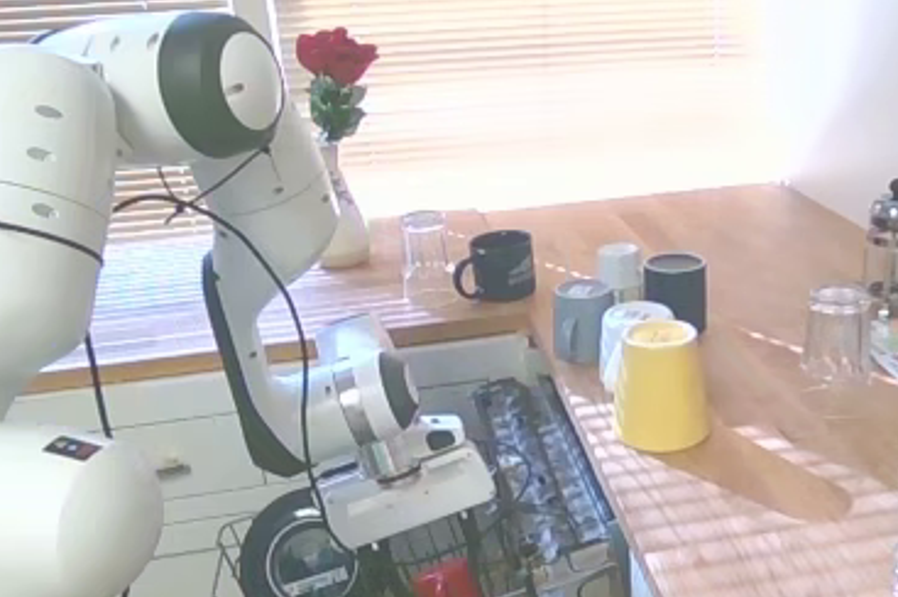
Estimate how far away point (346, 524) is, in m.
1.104
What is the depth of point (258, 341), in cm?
91.7
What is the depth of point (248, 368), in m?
0.918
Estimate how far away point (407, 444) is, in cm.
107.7
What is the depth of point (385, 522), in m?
1.109
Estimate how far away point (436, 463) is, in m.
1.103
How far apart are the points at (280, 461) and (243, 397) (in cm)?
7.6
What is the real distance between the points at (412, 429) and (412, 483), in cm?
6.8
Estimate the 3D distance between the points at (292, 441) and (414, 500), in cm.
19.9
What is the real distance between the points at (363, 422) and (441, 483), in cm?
17.3
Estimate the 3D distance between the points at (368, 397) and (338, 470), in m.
0.177
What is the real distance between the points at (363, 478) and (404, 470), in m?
0.049
